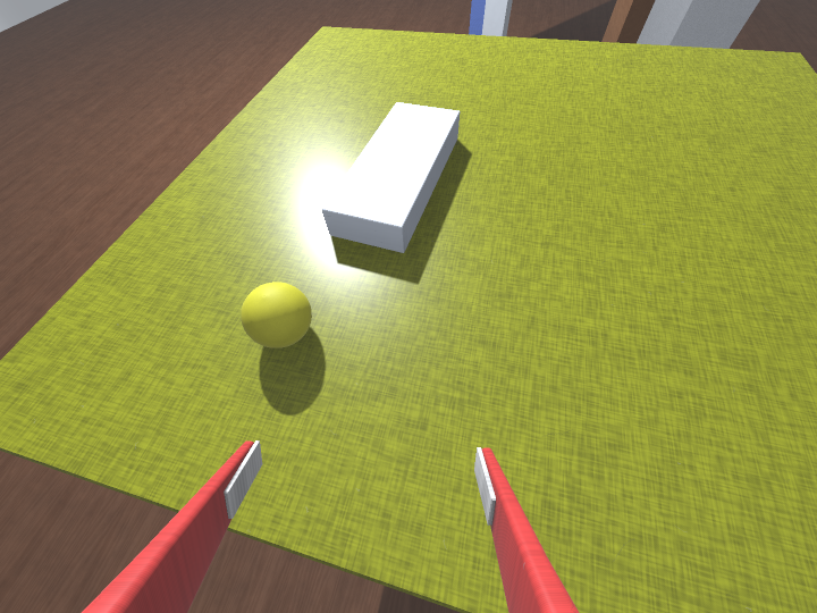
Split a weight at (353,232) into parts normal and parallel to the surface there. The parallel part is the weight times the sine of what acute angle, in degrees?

90 deg.

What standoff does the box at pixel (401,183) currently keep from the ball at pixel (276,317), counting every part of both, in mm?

92 millimetres.

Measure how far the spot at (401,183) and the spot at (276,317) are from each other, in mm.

196 millimetres.

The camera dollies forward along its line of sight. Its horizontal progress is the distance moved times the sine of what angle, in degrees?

32 deg.

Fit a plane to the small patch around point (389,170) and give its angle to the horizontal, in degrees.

0 deg.

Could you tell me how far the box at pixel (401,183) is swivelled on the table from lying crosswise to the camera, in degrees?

71 deg.

